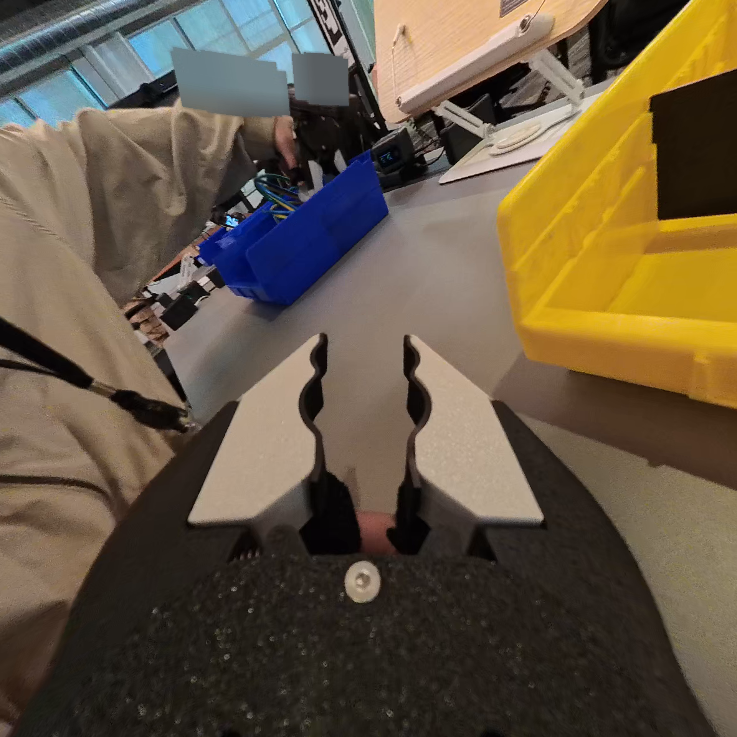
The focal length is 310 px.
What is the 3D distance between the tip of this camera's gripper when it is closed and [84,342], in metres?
0.259

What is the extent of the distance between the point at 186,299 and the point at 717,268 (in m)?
1.078

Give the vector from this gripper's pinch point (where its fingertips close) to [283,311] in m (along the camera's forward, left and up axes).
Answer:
(0.345, 0.137, 0.077)

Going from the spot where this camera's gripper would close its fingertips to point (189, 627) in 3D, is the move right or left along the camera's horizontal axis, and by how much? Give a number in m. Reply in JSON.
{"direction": "left", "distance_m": 0.025}

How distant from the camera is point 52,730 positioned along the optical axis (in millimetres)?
39

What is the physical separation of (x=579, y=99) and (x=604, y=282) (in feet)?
1.359

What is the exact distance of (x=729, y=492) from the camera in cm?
11.1

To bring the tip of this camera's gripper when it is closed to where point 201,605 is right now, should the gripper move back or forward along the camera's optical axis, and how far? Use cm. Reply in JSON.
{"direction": "back", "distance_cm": 10.5}

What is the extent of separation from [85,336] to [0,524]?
15.8 cm

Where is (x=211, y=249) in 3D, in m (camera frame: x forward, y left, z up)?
(1.647, 0.837, 0.635)

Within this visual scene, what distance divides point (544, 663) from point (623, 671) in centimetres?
1.0

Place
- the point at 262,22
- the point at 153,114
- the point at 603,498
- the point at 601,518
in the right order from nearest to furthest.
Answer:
1. the point at 601,518
2. the point at 603,498
3. the point at 153,114
4. the point at 262,22

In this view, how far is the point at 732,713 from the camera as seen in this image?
0.272ft

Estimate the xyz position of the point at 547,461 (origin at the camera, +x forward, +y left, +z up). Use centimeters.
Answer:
(7.4, -4.3, -2.2)

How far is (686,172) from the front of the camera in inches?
7.09

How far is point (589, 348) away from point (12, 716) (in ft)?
1.125

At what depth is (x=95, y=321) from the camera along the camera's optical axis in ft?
0.937

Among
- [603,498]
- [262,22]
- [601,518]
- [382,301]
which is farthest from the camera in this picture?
[262,22]

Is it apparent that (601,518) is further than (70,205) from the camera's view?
No

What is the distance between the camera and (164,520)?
0.062m

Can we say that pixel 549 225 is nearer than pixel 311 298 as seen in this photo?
Yes

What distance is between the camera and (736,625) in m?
0.092

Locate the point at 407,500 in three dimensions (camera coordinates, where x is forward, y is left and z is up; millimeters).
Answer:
(167, -21, -71)

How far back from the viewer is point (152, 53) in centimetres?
388.4

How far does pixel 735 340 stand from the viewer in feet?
0.317

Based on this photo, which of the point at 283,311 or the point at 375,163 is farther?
the point at 375,163

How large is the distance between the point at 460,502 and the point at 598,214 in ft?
0.588
